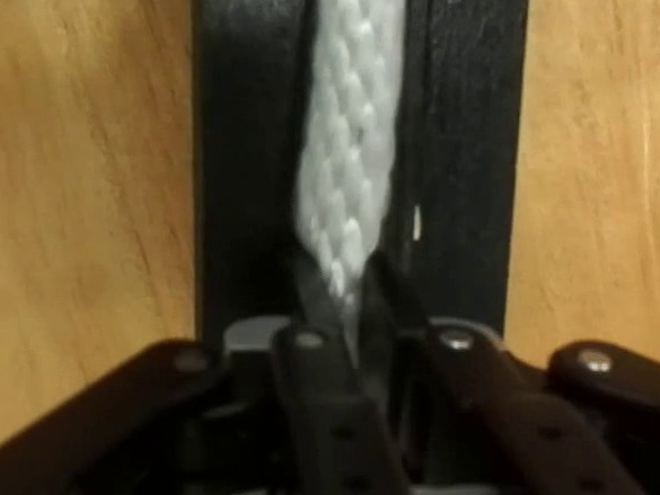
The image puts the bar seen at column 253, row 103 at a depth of 16.2 centimetres.
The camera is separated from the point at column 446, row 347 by 13.1 centimetres.
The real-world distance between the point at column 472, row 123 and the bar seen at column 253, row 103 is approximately 4.6 centimetres.
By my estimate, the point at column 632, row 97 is 25.1 centimetres from the camera.
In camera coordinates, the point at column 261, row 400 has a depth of 12.2 centimetres.
